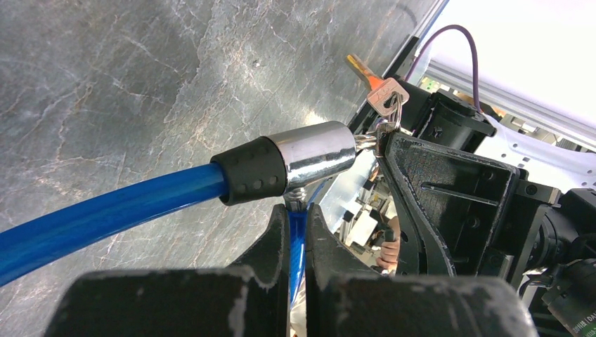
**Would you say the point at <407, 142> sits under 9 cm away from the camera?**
no

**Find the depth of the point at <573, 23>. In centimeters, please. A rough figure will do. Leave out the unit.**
52

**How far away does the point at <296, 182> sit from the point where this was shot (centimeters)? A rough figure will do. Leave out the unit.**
12

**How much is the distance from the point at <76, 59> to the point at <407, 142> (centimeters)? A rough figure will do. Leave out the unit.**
14

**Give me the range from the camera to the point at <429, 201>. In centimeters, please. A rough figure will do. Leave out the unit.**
17

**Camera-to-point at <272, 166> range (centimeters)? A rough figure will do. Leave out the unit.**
11

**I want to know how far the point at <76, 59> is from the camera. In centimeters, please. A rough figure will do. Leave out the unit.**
9

